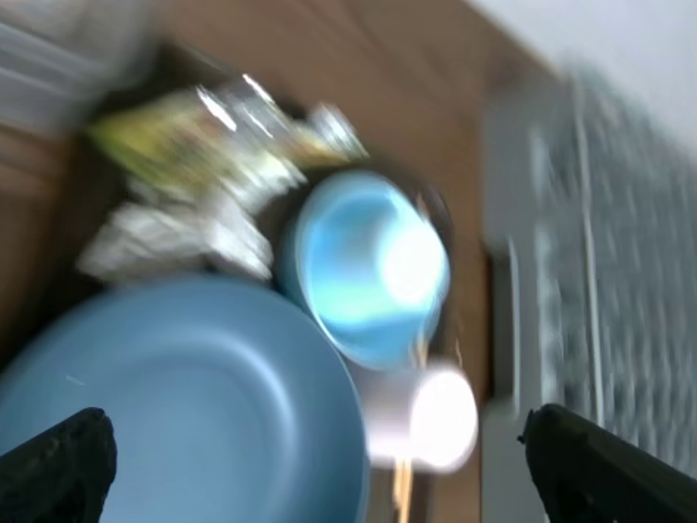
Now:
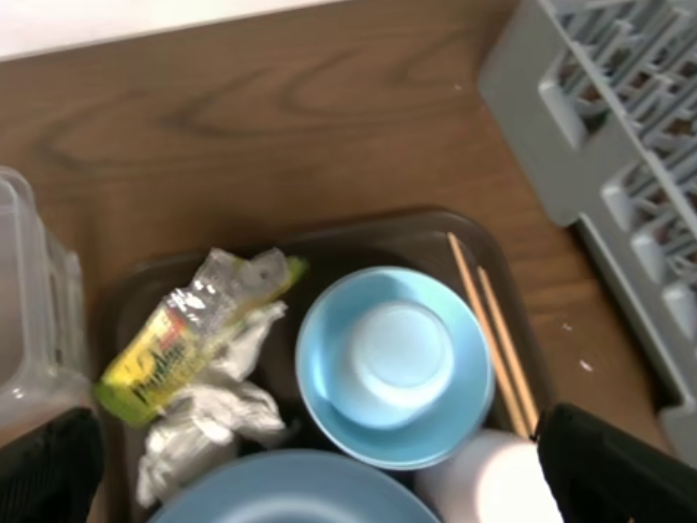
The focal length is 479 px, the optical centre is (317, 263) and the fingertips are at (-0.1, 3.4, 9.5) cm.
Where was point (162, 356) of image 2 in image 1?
[181, 147]
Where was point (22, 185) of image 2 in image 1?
out of view
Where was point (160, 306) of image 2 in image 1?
[186, 94]
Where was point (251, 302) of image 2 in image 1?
[278, 153]
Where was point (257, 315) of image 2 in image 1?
[279, 169]
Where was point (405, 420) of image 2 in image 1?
[358, 325]
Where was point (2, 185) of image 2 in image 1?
out of view
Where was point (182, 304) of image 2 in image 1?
[213, 111]
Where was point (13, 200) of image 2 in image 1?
out of view
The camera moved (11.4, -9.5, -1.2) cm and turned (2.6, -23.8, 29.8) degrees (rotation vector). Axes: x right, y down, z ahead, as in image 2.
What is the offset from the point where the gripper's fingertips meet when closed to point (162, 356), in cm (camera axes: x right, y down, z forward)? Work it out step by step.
Same point in image 1: (181, 147)
Lens distortion: small
Corrected for the turn = (181, 147) rotated by (-2.6, 23.8, -29.8) degrees = (344, 203)
Disparity in x = 344 − 162 = 182 px
Pixels from centre = 344 − 317 = 27 px
Depth = (focal length × move right − pixels from centre × move ahead) / disparity = (479 × 11.4 − 27 × (-1.2)) / 182 = (5460.6 − (-32.4)) / 182 = 5493 / 182 = 30.2 cm
Right of the camera = (x − centre x) × depth / focal length = (162 − 317) × 30.2 / 479 = -9.8 cm
Down from the camera = (y − centre y) × depth / focal length = (356 − 263) × 30.2 / 479 = 5.9 cm
From the fingertips = (right, down, depth) − fingertips = (-9.8, 5.9, 30.2) − (-0.1, 3.4, 9.5) = (-9.7, 2.5, 20.7) cm
Between the fingers? no
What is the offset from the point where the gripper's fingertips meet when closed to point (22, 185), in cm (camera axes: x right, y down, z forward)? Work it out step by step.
Same point in image 1: out of view, so can't triangulate
Depth ≈ 26.9 cm
Right of the camera ≈ -16.8 cm
Down from the camera ≈ -4.4 cm
From the fingertips = (right, down, depth) − fingertips = (-16.8, -4.4, 26.9) − (-0.1, 3.4, 9.5) = (-16.7, -7.8, 17.4) cm
Between the fingers? no
